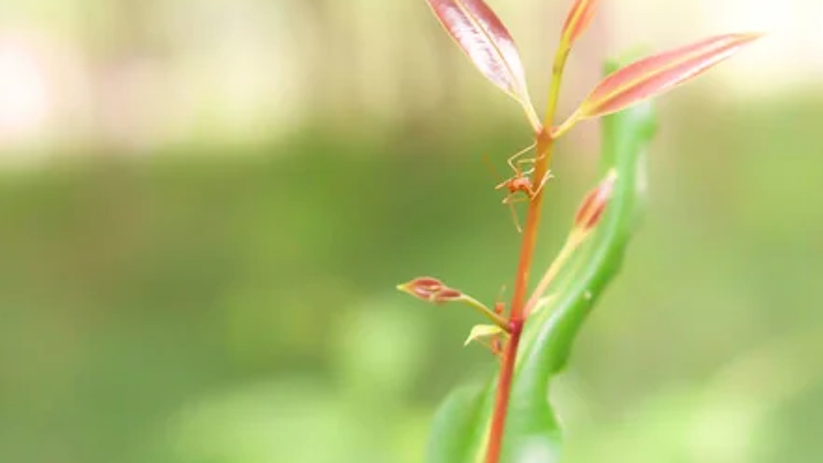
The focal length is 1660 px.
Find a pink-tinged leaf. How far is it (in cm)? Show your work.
Location: (659, 73)
Opposite edges: (577, 111), (760, 34)
Span in the image = √((760 - 577)² + (111 - 34)²) = 199 px
Physical span ≈ 3.5 cm
Distance = focal length × physical span / span in the image = 1660 × 3.5 / 199 = 29.2 cm
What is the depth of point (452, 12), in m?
0.29
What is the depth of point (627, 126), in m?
0.32
